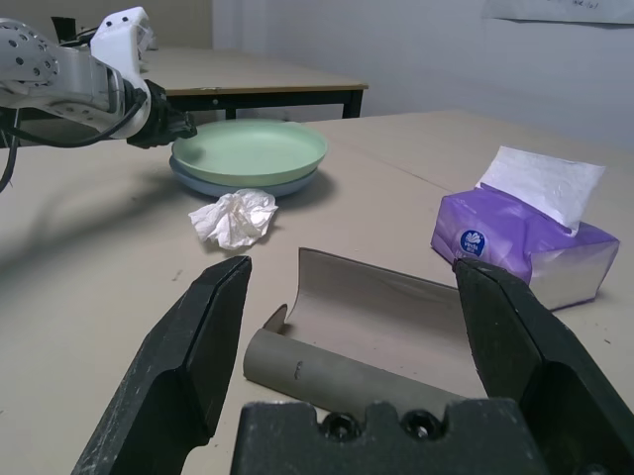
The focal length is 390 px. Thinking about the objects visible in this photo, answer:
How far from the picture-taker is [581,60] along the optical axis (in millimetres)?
1173

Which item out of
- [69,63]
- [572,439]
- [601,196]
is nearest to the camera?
[572,439]

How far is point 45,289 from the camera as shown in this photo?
28.6cm

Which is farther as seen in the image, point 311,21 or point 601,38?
point 311,21

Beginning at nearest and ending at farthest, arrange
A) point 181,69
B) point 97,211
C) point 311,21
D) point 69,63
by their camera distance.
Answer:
point 69,63 → point 97,211 → point 181,69 → point 311,21

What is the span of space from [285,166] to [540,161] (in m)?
0.30

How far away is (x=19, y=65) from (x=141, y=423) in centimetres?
30.9

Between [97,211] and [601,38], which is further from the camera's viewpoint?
[601,38]

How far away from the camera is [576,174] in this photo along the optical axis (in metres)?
0.31

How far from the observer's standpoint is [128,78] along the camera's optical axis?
37.8cm

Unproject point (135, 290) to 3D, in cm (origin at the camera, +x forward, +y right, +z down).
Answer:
(29.8, -13.5, 4.3)

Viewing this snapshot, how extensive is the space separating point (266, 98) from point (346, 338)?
115.2cm

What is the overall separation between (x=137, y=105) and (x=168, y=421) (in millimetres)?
360

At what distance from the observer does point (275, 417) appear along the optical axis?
0.195 ft

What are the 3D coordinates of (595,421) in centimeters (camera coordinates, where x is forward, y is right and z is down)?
(6.7, 5.0, 3.3)

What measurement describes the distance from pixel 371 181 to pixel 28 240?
16.23 inches

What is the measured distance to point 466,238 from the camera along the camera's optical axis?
1.138 ft

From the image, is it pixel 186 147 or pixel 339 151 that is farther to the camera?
pixel 339 151

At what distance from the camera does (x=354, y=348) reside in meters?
0.27

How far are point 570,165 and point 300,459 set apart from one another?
1.149 feet

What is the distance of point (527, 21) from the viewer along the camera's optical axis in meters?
1.27

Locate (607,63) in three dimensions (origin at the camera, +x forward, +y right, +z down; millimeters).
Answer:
(1126, 859, -493)

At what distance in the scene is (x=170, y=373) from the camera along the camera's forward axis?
0.08m
